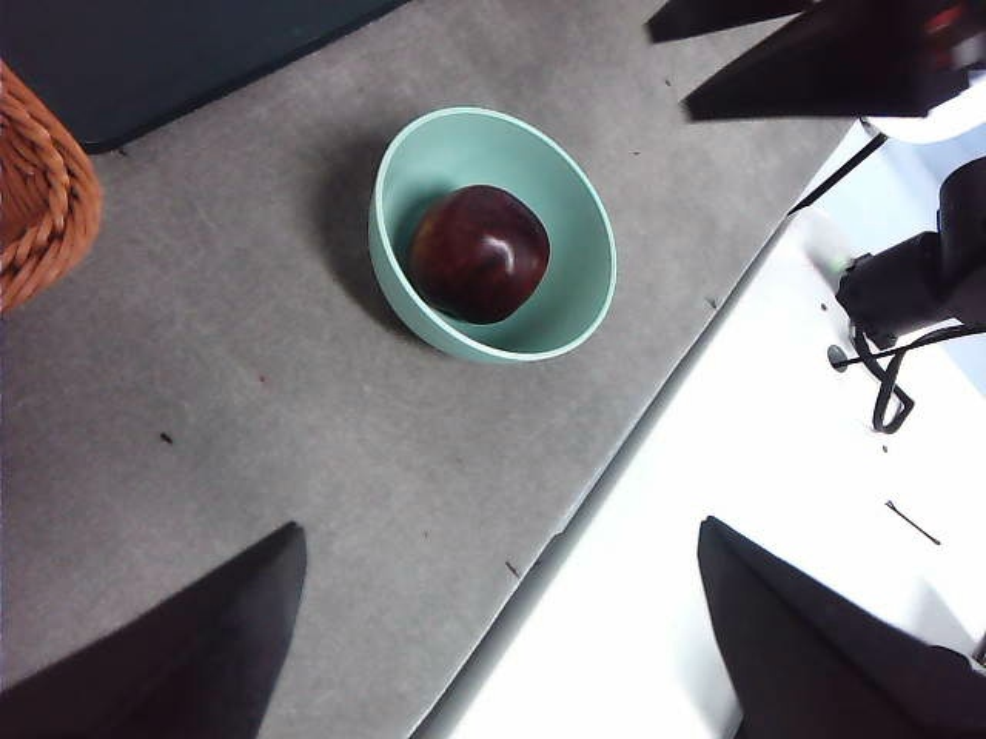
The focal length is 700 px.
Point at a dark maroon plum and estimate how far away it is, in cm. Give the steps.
Pixel: (481, 250)
Edges: (450, 313), (509, 194)
Size in pixels = sqrt((509 - 450)^2 + (313 - 194)^2) = 133 px
Actual size ≈ 5.9 cm
Depth = focal length * actual size / size in pixels = 700 * 5.9 / 133 = 31.1 cm
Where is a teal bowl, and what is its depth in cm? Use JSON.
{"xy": [456, 147], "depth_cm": 33.2}
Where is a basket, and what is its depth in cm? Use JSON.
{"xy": [50, 188], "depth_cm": 21.9}
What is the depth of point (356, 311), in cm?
32.3
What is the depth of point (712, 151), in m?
0.487
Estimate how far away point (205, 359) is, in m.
0.285
